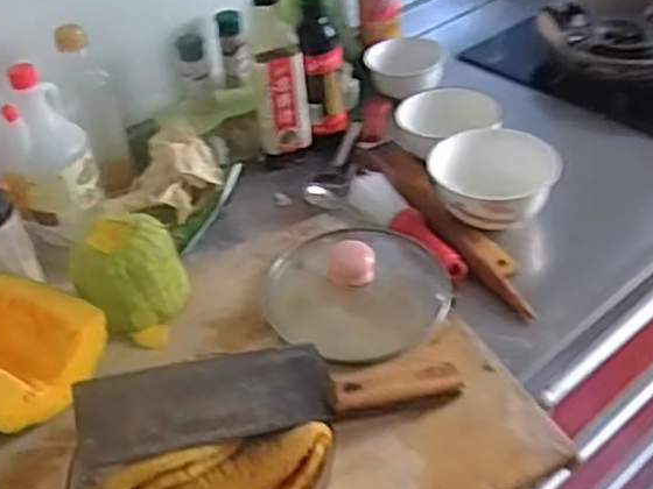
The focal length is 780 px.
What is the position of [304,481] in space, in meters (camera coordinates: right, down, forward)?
(-0.016, 0.179, 0.604)

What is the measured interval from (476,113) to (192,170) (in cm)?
35.0

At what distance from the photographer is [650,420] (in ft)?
3.698

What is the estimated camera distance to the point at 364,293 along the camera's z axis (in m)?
0.780

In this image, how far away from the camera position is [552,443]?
2.100 ft

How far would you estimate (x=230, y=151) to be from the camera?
3.292 ft

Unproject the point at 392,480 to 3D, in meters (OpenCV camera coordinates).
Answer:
(0.052, 0.185, 0.627)

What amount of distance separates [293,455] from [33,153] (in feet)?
1.519

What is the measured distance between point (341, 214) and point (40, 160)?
1.105 feet

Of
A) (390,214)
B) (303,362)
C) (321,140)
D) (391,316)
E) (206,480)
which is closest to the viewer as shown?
(206,480)

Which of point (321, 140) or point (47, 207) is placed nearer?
point (47, 207)

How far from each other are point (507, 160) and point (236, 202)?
0.337 meters

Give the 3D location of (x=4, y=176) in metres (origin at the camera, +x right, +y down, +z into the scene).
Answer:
(-0.352, -0.075, 0.844)

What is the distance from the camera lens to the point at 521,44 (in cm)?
118.9

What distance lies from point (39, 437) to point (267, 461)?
0.232 metres

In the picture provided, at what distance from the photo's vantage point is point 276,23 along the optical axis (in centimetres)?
91.4

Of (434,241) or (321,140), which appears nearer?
(434,241)

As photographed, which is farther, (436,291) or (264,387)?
(436,291)

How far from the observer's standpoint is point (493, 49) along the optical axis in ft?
4.003

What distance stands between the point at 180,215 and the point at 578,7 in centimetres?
68.7

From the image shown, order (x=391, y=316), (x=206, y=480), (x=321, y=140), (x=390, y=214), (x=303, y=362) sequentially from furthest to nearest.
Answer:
(x=321, y=140) → (x=390, y=214) → (x=391, y=316) → (x=303, y=362) → (x=206, y=480)

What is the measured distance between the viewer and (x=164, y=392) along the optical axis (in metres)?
0.635

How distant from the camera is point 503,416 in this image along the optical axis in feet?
2.195
